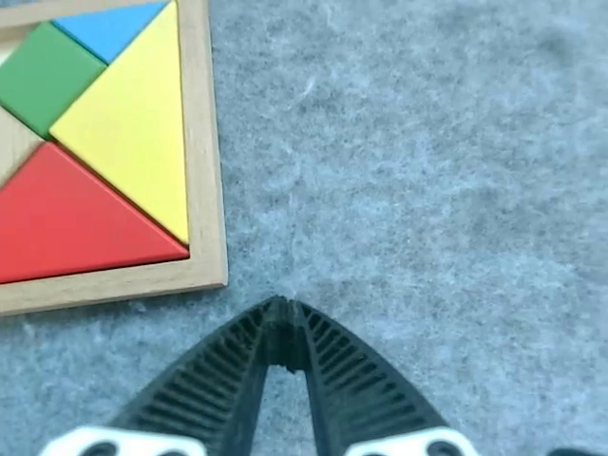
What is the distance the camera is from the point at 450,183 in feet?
0.478

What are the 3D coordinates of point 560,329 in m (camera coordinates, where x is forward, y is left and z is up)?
(0.134, -0.076, -0.031)

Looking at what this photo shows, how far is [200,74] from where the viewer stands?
0.153 metres

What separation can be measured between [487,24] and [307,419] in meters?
0.153

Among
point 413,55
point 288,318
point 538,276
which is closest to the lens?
point 288,318

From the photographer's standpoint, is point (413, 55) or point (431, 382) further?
point (413, 55)

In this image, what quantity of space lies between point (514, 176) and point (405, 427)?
9.7 centimetres

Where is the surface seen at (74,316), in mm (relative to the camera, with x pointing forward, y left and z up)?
(143, 80, -29)

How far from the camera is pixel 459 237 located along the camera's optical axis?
0.142 meters

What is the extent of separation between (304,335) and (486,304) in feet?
0.207

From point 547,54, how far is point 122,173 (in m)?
0.155

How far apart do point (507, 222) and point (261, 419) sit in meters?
0.101

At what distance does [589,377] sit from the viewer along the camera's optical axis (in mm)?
130

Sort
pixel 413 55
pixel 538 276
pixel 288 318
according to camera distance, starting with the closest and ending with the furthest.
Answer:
1. pixel 288 318
2. pixel 538 276
3. pixel 413 55

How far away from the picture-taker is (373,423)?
3.31 inches

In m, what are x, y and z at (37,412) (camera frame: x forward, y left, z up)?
(0.136, 0.089, -0.059)

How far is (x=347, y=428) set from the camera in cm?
8.2

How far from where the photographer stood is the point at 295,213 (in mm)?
147

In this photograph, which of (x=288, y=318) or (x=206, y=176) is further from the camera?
(x=206, y=176)

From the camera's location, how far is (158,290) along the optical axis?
136 millimetres

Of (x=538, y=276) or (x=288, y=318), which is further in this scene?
(x=538, y=276)

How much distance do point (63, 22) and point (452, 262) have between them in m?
0.166

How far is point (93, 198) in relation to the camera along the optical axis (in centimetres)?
14.3
